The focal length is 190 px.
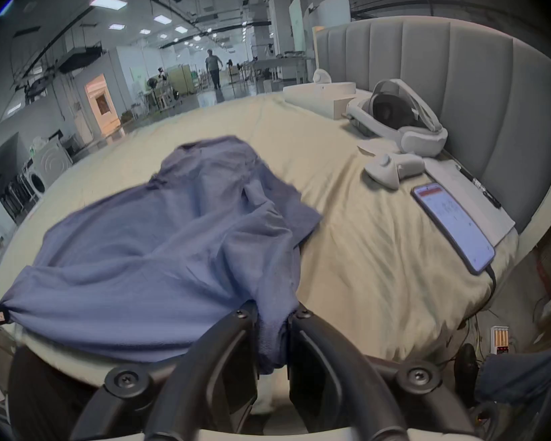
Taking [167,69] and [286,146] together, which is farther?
[167,69]

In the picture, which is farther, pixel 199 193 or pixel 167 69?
pixel 167 69

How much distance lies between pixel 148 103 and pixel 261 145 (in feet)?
22.91

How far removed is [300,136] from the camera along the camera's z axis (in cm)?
40.0

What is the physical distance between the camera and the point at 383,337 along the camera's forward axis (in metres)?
0.12

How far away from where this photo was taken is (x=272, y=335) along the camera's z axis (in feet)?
0.28

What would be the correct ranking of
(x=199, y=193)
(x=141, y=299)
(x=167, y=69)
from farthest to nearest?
1. (x=167, y=69)
2. (x=199, y=193)
3. (x=141, y=299)

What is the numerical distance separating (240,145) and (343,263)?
273 millimetres

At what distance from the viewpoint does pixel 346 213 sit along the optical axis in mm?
225

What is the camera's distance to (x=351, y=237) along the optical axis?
0.656 feet

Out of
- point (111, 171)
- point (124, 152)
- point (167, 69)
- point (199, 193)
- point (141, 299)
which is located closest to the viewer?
point (141, 299)

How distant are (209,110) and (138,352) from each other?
89.4 cm

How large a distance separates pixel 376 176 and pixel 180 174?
12.28 inches

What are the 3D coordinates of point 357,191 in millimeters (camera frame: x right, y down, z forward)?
(117, -41, 253)

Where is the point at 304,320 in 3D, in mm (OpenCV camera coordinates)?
(14, 47, 81)

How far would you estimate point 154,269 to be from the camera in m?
0.17

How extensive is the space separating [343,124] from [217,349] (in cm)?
52.4

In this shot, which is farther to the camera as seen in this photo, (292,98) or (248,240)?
(292,98)

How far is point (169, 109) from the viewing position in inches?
157.80

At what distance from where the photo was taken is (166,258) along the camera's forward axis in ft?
0.57

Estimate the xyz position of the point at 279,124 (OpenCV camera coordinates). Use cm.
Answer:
(1.2, -25.6, 46.8)

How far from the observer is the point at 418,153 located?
29.0 centimetres

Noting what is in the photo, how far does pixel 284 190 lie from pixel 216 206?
0.09 m
